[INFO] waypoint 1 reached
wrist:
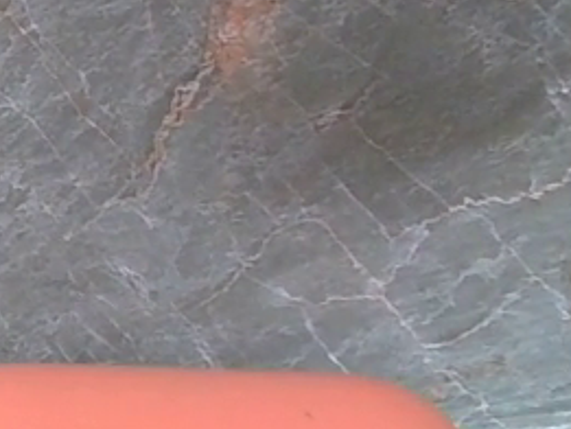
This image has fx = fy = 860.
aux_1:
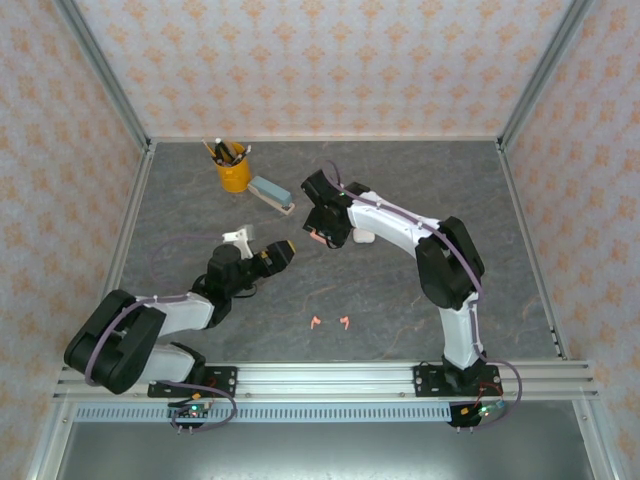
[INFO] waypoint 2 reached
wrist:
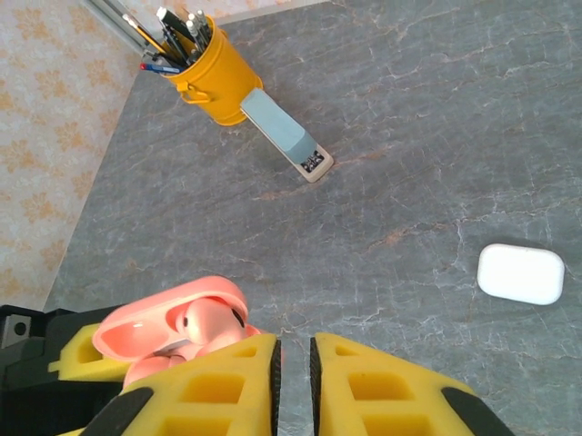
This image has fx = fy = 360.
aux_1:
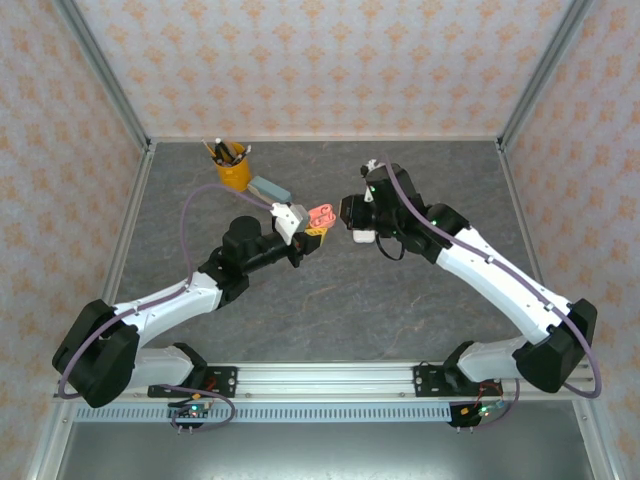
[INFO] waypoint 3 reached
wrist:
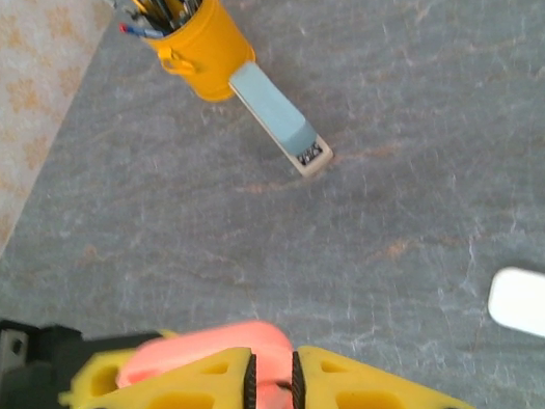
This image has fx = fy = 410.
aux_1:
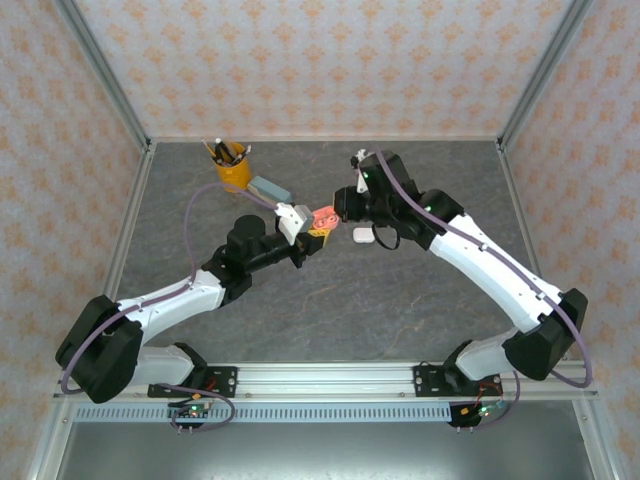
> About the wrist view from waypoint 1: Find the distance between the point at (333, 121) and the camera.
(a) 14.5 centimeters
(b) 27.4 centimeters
a
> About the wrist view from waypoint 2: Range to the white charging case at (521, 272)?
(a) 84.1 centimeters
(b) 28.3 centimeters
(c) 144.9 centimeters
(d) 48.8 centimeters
b
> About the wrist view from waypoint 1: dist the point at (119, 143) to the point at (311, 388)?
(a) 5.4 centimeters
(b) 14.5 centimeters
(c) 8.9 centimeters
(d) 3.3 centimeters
c
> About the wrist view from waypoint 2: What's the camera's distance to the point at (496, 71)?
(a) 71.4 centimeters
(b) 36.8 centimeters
b
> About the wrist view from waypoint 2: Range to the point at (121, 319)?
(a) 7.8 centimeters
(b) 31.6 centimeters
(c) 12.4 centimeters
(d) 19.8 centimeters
c
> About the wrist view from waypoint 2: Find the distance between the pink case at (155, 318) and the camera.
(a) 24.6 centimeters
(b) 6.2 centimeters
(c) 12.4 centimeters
c
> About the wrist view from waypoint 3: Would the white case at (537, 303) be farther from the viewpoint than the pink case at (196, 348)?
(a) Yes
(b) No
a
